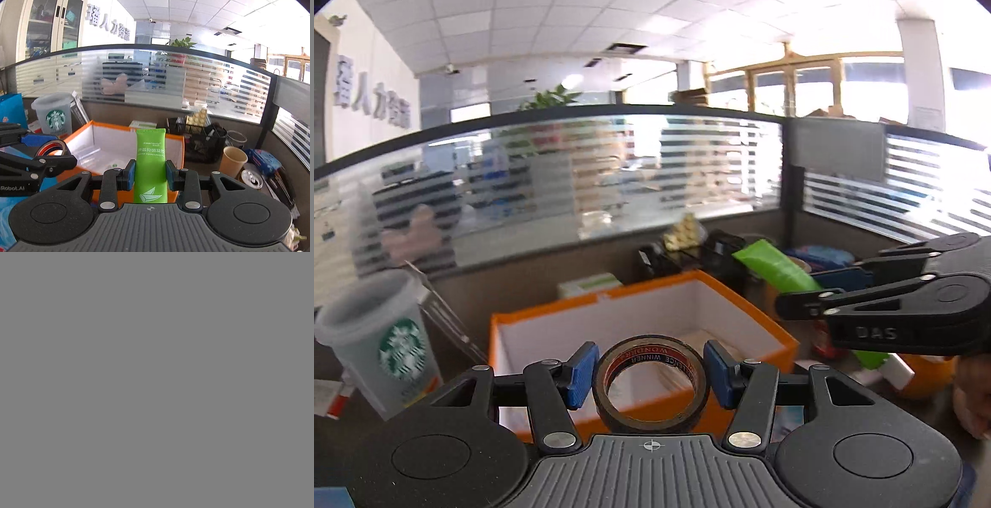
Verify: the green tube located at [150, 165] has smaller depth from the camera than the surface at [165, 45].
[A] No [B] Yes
[B] Yes
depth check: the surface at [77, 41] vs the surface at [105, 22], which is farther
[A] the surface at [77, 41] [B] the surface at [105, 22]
[B] the surface at [105, 22]
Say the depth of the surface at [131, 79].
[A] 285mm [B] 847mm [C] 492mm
[C] 492mm
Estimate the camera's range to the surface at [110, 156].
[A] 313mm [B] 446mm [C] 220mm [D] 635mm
[B] 446mm
